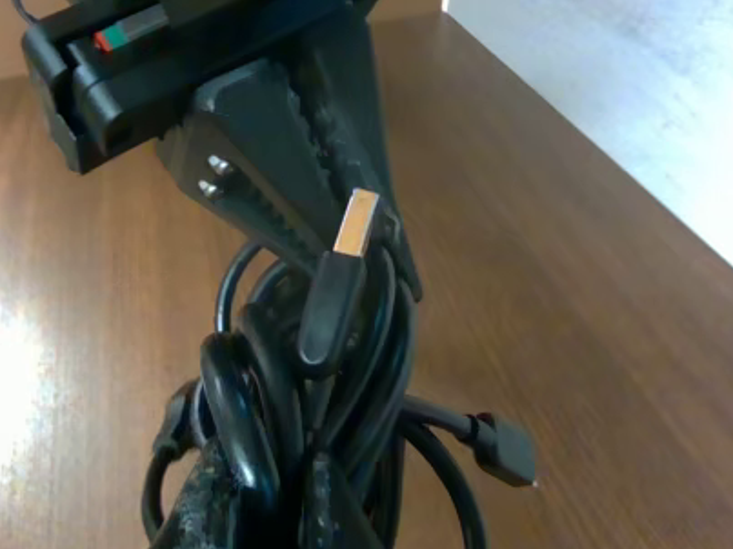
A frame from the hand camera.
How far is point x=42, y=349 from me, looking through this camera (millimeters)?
445 mm
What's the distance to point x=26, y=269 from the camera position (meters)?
0.508 m
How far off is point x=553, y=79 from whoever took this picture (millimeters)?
723 mm
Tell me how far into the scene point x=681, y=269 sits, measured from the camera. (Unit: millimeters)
538 mm
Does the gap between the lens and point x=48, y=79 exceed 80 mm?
Yes
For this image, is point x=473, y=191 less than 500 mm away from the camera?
No
